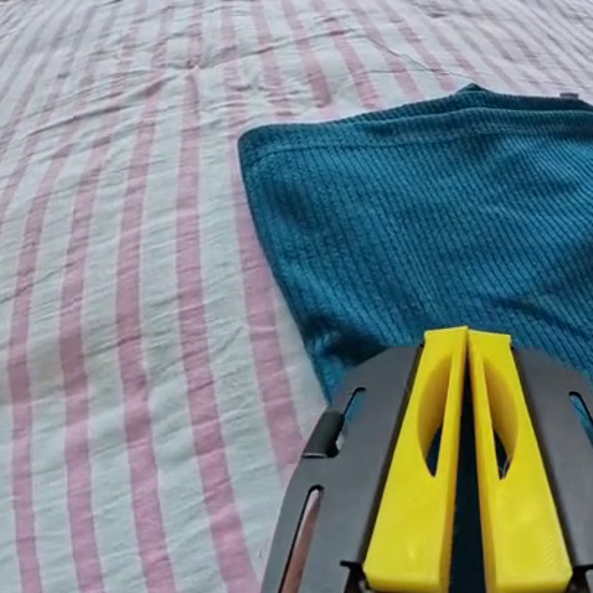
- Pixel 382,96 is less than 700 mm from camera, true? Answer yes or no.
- yes
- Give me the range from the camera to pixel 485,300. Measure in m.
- 0.216 m
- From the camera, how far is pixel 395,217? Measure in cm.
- 24.3 cm
